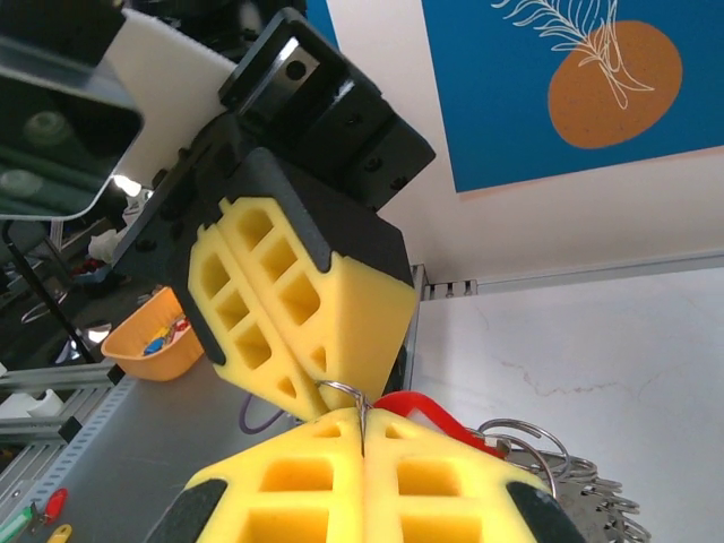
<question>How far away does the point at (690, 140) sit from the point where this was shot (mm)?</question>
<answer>~609 millimetres</answer>
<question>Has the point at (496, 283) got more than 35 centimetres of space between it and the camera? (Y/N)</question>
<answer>Y</answer>
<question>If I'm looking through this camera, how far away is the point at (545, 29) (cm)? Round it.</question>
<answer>~57 centimetres</answer>
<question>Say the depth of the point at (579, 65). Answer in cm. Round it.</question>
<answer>~58 centimetres</answer>
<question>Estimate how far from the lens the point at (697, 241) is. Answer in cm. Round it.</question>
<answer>~69 centimetres</answer>
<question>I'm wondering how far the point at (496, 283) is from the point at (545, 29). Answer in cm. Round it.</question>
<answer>~37 centimetres</answer>
